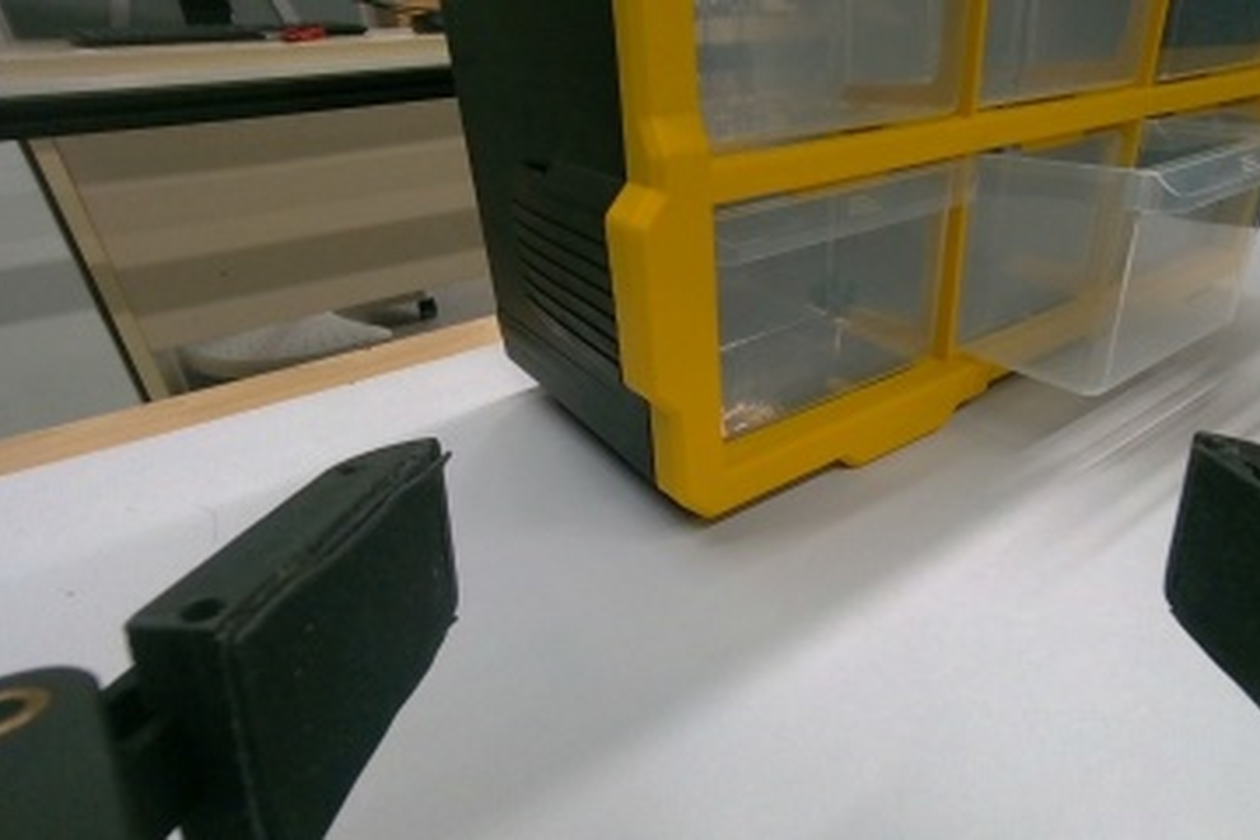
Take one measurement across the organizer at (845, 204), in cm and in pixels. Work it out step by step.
Actual span ~ 30.1 cm
Edge pixels: (491, 257), (1244, 257)
Span in pixels = 1244 - 491 = 753 px
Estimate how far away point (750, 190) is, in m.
0.218
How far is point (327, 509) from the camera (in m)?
0.073
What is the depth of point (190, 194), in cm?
105.9
